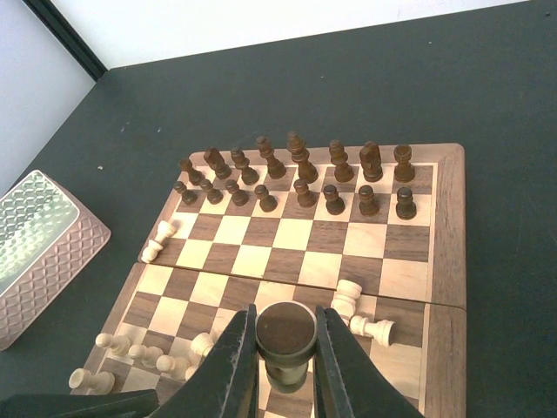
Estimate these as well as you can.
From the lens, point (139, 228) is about 40.1 cm away.
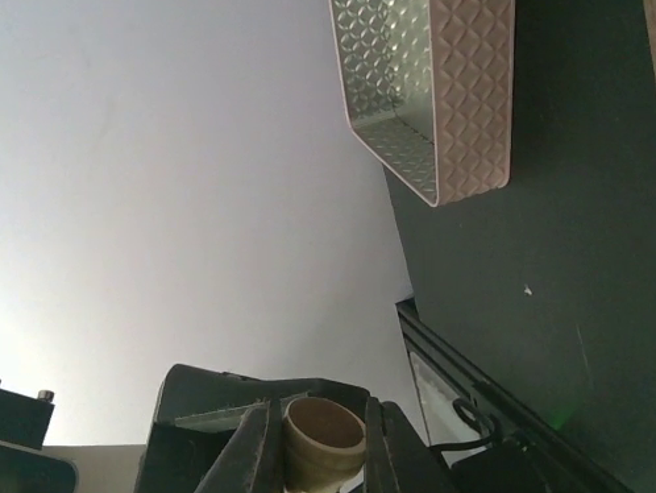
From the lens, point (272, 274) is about 64.8 cm away.
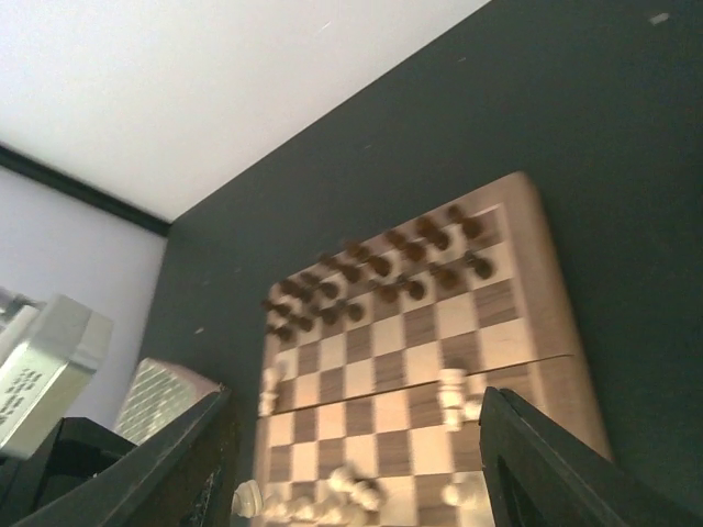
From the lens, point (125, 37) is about 54.4 cm away.
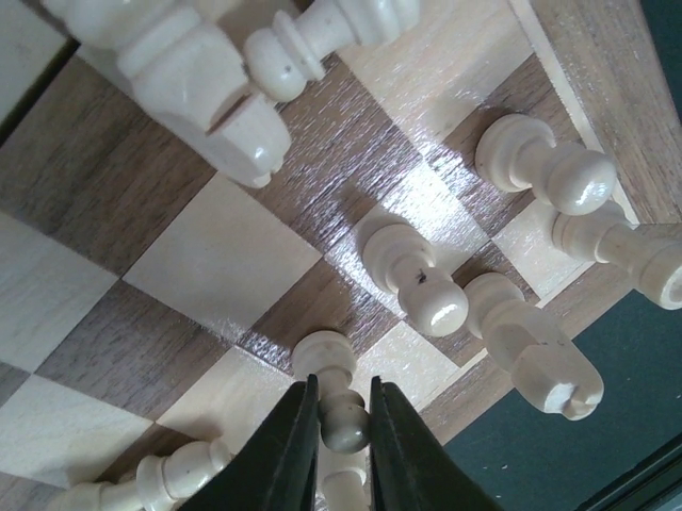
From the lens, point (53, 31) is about 6.3 cm away.
